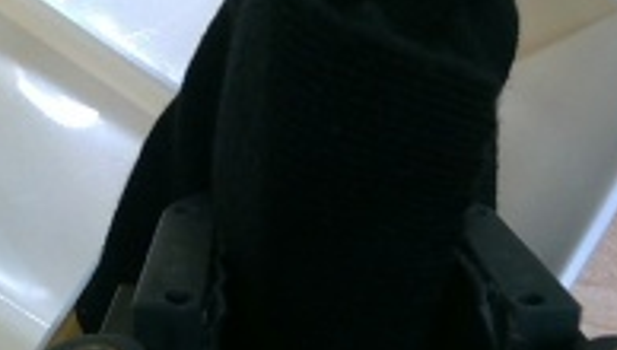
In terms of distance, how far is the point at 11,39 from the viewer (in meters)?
0.158

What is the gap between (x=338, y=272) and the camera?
7.6 centimetres

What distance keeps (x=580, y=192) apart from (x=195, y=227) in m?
0.062

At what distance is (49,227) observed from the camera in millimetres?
158

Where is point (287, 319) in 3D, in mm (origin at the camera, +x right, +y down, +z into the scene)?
(-2, 16, 77)

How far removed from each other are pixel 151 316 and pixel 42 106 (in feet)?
0.344

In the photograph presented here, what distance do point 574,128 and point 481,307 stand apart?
0.206 ft

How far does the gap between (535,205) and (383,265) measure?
0.052 metres

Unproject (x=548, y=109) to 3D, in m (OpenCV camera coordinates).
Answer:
(0.049, -0.013, 0.146)

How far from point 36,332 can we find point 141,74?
0.081 metres

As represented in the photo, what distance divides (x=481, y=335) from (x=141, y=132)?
109mm

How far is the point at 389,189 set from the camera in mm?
74

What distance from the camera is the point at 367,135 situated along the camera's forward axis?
2.86 inches

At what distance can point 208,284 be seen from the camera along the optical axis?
0.076 m

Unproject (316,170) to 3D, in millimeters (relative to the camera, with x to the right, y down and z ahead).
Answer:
(1, 0, 74)

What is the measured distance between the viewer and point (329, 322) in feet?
0.253

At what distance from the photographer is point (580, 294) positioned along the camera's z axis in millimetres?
186

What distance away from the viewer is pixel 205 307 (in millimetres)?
74
